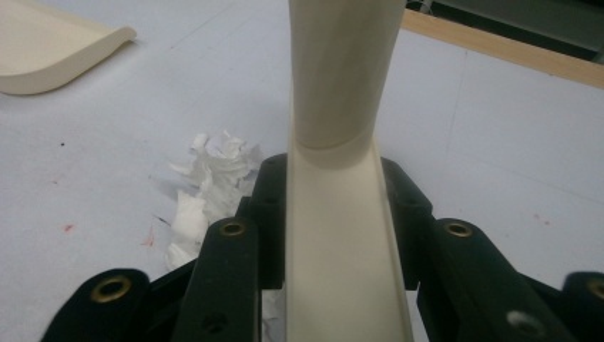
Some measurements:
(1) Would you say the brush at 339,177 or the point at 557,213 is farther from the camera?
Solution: point at 557,213
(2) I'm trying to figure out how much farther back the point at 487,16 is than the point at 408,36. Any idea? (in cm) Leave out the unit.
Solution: 104
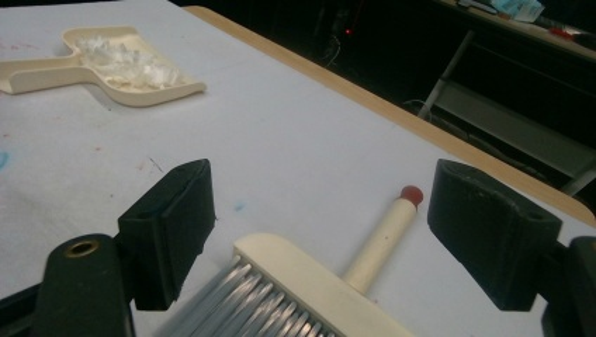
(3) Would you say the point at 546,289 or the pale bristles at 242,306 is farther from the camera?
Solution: pale bristles at 242,306
